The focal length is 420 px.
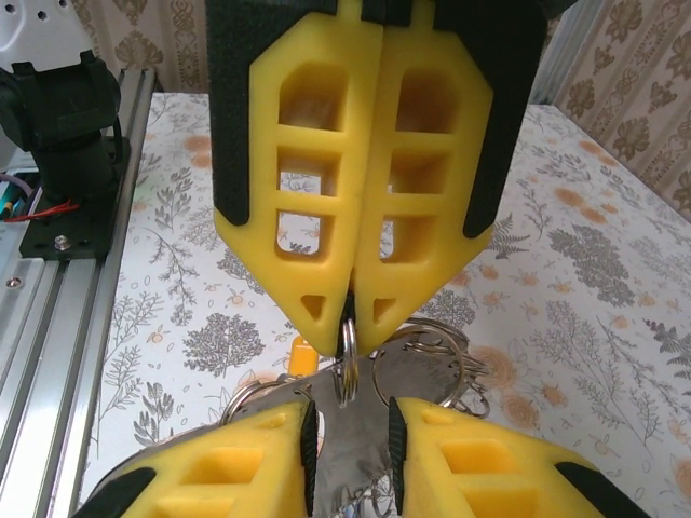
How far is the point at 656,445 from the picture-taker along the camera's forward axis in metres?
0.332

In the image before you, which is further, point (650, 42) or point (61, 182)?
point (650, 42)

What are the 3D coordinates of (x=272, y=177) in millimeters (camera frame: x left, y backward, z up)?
(13, -73, 14)

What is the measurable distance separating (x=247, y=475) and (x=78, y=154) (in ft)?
1.352

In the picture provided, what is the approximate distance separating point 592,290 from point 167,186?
478 mm

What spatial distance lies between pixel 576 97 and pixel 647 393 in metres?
0.628

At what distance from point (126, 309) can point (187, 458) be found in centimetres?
32.7

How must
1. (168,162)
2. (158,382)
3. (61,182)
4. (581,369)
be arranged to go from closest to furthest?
(158,382) < (581,369) < (61,182) < (168,162)

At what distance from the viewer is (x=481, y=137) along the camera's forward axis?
7.6cm

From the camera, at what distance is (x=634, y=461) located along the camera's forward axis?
0.320 m

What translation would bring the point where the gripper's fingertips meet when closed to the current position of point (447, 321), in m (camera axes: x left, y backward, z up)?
(-0.091, -0.298, -0.022)

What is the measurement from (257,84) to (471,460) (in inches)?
2.83

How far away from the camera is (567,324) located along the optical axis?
0.409 meters

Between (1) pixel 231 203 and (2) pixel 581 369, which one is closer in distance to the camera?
(1) pixel 231 203

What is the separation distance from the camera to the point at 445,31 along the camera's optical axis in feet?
0.222

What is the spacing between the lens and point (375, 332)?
3.53 inches

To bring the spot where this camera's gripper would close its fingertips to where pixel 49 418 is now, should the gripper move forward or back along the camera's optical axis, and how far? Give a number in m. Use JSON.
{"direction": "forward", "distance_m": 0.191}

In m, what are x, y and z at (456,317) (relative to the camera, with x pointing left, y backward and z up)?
(-0.101, -0.396, -0.056)

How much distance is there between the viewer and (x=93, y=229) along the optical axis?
396 mm

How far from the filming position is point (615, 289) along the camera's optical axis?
0.455 meters

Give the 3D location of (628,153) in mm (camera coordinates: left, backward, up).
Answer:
(-468, -696, 175)

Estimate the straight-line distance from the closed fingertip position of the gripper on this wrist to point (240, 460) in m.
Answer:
0.029

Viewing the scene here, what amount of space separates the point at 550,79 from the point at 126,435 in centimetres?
90.3

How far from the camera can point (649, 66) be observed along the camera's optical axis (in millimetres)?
655

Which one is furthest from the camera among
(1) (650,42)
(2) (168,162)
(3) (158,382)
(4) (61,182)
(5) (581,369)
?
(1) (650,42)

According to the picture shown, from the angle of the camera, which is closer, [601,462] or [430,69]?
[430,69]

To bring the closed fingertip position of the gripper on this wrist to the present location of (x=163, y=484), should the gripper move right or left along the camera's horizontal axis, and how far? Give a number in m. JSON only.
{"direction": "left", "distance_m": 0.028}
